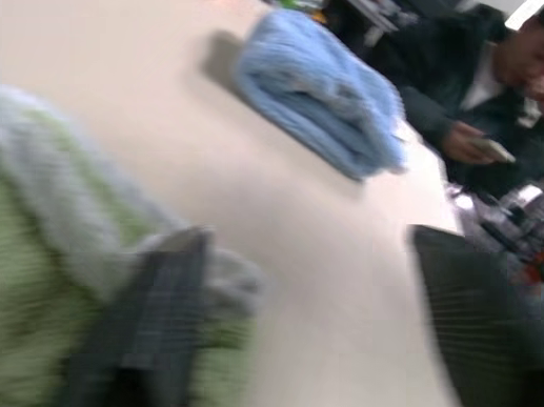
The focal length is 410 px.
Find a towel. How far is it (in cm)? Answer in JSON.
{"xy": [296, 73], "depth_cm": 29.9}
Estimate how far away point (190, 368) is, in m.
0.08
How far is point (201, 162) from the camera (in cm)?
21.3
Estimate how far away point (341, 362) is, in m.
0.17
